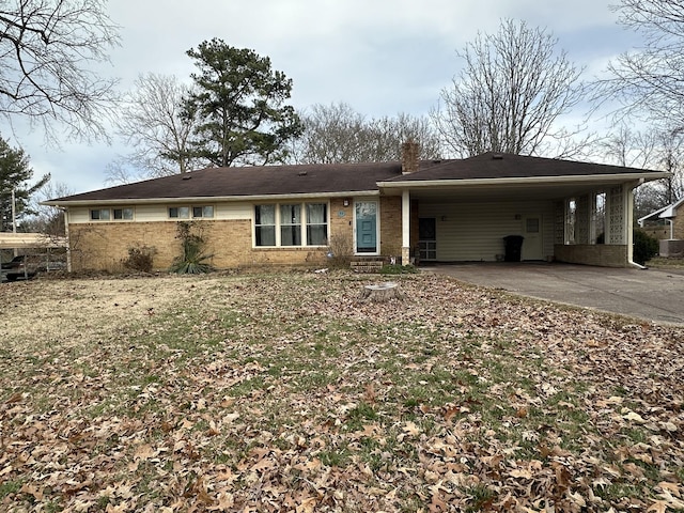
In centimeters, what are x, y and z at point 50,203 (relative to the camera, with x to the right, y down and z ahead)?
(-1127, -205, 1529)

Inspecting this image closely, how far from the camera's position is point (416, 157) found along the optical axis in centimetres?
1512

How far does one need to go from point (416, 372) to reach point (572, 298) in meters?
4.91

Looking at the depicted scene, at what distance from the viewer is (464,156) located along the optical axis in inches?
1047

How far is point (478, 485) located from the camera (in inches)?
99.0

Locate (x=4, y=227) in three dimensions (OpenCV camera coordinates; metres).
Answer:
(-29.93, -2.61, 35.06)

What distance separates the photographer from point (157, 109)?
93.5ft

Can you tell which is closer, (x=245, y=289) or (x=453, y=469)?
(x=453, y=469)

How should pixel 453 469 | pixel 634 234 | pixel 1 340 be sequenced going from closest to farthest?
pixel 453 469 < pixel 1 340 < pixel 634 234

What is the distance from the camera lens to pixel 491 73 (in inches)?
979

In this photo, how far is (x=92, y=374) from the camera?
15.4 ft

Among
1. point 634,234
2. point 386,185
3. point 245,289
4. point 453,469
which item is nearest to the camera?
point 453,469

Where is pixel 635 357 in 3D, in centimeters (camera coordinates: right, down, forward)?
(325, 112, 437)

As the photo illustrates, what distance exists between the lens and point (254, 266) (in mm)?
15133

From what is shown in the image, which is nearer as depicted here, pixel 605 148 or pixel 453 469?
pixel 453 469

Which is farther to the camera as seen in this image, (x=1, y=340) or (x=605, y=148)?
(x=605, y=148)

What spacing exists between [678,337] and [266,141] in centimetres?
2631

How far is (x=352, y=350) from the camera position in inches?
199

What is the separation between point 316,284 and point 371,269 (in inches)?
110

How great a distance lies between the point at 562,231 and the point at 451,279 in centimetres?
814

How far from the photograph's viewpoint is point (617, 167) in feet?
39.2

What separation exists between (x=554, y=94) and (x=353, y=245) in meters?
18.1

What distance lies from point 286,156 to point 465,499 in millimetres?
27598
